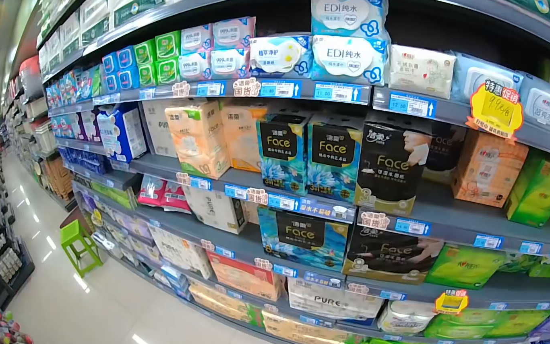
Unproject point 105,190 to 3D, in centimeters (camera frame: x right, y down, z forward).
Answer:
(-125.0, 11.9, 150.1)

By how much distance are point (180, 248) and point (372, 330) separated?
1.13 metres

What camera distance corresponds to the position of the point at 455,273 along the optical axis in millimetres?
678

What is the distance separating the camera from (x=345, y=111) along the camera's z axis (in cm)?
67.5

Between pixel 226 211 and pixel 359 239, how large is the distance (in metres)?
0.56

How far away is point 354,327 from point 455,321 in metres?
0.54

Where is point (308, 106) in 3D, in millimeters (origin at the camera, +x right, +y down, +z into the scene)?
(93, -190, 696)

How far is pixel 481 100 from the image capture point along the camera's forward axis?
14.16 inches

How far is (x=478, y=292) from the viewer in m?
0.66

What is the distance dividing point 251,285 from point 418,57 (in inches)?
47.81

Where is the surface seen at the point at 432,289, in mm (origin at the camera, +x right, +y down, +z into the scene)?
(592, 452, 733)

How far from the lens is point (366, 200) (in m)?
0.61

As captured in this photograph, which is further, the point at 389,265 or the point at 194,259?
the point at 194,259

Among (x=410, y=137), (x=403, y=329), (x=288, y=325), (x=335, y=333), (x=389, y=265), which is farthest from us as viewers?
(x=288, y=325)

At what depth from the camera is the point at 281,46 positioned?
1.690 feet

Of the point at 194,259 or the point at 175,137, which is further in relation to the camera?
the point at 194,259

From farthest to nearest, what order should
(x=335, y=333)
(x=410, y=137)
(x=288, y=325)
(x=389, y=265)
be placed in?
(x=288, y=325)
(x=335, y=333)
(x=389, y=265)
(x=410, y=137)

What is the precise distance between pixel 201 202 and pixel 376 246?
748mm

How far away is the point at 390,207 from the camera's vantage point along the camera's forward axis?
0.60 metres

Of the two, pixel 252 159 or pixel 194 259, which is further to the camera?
pixel 194 259

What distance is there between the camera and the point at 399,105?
1.479 feet

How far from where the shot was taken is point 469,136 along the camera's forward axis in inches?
22.49

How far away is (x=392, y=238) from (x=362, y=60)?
54.2 centimetres
